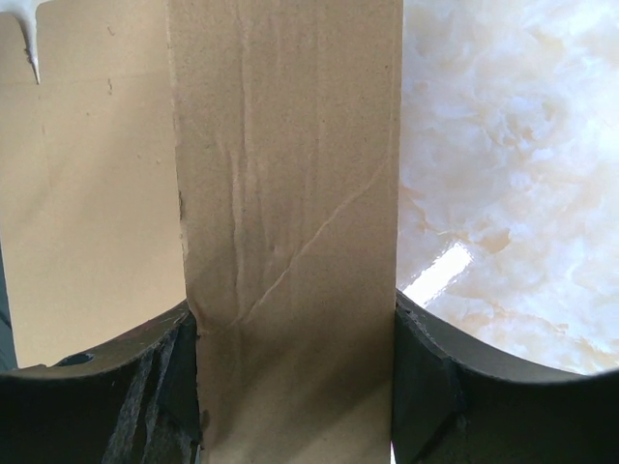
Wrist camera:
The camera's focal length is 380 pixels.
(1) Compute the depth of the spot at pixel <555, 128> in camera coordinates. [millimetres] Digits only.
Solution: 248
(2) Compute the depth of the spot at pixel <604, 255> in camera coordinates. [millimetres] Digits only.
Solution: 256
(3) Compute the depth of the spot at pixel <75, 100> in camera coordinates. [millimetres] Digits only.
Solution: 305
